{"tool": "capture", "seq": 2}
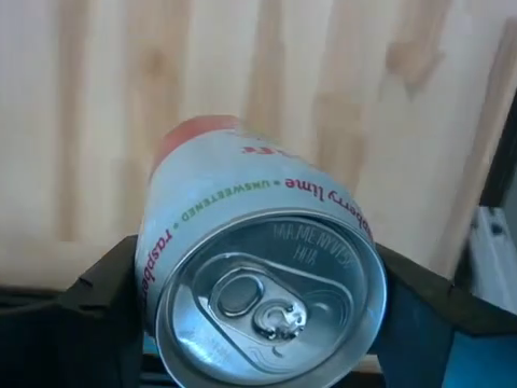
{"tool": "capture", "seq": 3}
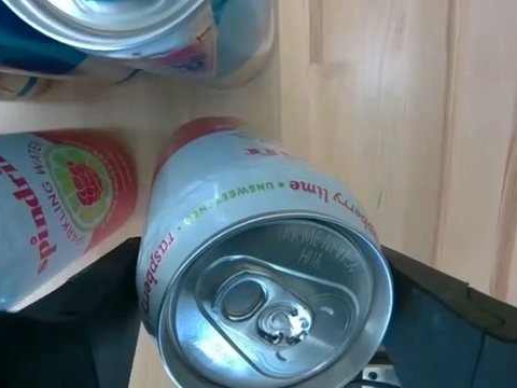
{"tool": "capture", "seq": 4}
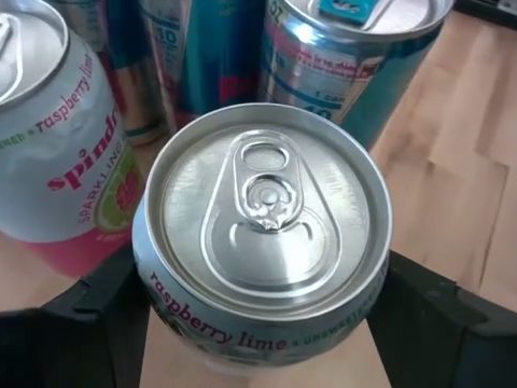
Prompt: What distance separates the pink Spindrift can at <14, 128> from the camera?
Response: 3.5 inches

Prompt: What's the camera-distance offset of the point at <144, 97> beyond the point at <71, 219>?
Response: 3.0 inches

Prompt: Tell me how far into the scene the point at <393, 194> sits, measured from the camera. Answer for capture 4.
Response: 15.8 inches

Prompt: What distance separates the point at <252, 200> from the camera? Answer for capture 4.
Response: 3.3 inches

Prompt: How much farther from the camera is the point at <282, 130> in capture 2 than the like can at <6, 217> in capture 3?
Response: 6.2 inches

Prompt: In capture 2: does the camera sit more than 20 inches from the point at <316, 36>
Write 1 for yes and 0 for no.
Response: 0

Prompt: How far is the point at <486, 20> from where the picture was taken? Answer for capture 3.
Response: 12.1 inches

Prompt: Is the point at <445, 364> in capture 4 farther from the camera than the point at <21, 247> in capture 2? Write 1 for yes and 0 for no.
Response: 0

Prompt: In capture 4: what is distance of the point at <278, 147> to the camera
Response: 3.6 inches

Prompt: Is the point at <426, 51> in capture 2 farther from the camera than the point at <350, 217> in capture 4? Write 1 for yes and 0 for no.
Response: 1

